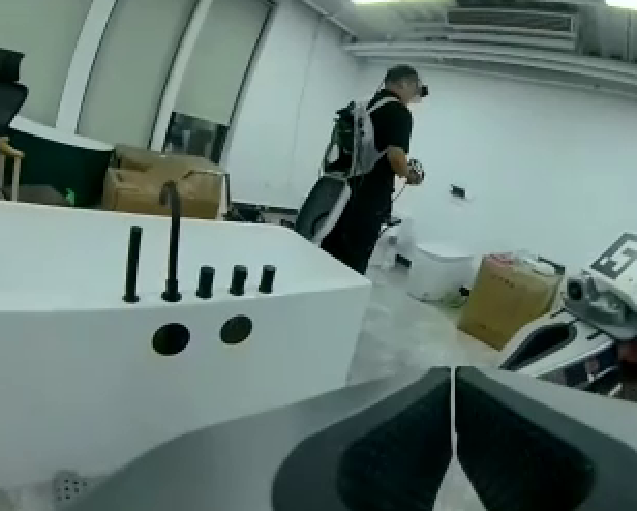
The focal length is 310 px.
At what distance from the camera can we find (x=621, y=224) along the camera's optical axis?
182.7 centimetres

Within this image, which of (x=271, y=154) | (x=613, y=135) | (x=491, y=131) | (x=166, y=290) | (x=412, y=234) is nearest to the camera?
(x=166, y=290)

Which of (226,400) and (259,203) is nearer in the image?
(226,400)

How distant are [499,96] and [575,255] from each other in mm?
1927

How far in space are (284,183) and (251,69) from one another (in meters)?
1.529

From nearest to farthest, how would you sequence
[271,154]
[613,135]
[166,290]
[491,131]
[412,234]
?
[166,290], [613,135], [491,131], [412,234], [271,154]

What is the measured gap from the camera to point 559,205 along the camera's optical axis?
2271 mm

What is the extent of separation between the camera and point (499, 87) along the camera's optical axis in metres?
2.676

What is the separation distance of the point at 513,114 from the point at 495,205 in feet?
3.354

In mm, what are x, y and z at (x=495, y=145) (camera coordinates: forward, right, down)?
(2750, 1773, -1162)

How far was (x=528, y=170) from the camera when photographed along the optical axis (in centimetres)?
249.2

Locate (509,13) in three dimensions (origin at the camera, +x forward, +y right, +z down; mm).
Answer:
(1823, 1427, -2088)

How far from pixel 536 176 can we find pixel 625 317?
3.028 m

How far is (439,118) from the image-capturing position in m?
3.273

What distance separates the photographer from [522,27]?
6.016 ft

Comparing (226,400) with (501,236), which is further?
(501,236)

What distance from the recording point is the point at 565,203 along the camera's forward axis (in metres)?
2.223

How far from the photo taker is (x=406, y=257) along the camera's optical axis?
11.786 feet

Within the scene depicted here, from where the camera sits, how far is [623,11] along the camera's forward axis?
1120 millimetres

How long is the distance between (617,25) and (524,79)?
1.162 meters

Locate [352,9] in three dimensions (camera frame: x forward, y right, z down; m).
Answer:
(3.294, 0.178, -3.032)

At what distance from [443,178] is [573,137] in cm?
150.9
